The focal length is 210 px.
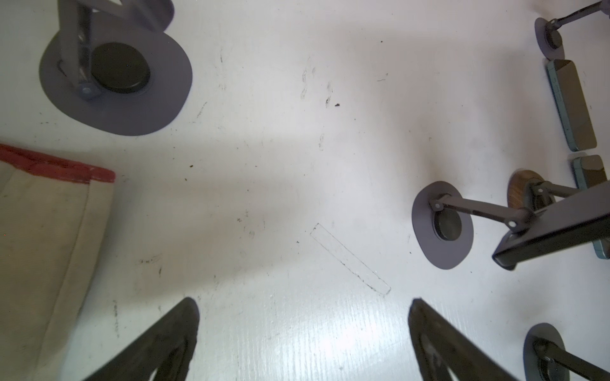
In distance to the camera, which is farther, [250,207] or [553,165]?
[553,165]

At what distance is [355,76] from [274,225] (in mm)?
167

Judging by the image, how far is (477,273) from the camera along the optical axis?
23.5 centimetres

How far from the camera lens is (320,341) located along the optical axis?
16.7 centimetres

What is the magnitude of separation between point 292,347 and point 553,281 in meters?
0.357

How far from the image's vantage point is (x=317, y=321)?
0.554 ft

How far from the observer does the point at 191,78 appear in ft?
0.546

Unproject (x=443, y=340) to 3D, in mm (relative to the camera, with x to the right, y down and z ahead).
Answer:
(47, 47, 71)

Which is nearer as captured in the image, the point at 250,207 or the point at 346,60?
the point at 250,207

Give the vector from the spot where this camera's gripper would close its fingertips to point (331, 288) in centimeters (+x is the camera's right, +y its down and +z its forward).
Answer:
(2.4, 2.6, 8.3)

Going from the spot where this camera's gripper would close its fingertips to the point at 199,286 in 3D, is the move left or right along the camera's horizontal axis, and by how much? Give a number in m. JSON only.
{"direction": "left", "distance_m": 0.071}

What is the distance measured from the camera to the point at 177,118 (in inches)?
6.27

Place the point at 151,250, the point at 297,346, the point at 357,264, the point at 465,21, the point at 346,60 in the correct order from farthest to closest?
the point at 465,21 > the point at 346,60 > the point at 357,264 > the point at 297,346 > the point at 151,250

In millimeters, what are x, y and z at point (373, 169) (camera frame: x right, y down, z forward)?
(70, -19, 210)

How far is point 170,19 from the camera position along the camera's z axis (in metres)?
0.110

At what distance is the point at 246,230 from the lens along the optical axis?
162 mm

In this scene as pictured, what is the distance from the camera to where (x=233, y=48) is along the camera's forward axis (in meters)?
0.183

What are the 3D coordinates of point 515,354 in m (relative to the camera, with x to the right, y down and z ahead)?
(0.234, 0.171, 0.234)

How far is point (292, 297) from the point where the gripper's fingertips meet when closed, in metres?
0.077

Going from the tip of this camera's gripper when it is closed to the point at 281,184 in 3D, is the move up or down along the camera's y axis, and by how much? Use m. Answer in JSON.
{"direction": "up", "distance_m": 0.055}

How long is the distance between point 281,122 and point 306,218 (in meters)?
0.081

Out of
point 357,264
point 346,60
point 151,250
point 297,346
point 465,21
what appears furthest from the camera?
point 465,21

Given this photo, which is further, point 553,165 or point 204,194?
point 553,165

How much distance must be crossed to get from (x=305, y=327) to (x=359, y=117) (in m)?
0.184

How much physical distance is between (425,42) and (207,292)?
35.0 centimetres

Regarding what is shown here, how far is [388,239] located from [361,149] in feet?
0.281

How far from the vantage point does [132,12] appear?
105mm
